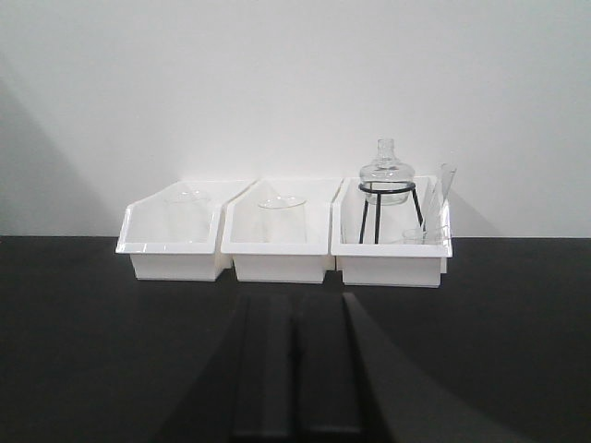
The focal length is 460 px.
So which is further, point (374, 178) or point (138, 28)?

point (138, 28)

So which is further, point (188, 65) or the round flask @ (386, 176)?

point (188, 65)

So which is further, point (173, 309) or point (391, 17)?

point (391, 17)

